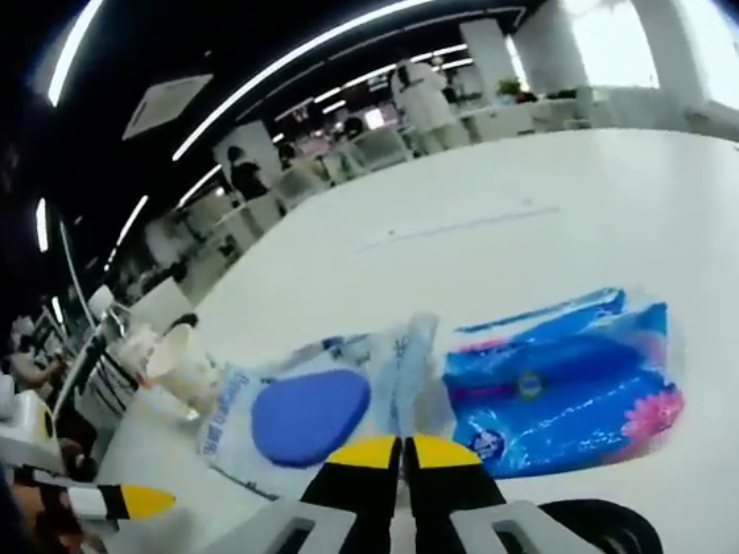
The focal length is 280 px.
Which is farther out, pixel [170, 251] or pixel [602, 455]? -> pixel [170, 251]
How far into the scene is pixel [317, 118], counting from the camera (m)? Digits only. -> 3.09
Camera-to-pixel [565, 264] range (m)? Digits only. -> 0.20
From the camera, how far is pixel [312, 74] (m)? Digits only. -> 4.34
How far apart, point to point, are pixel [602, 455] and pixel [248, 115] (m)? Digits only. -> 5.95
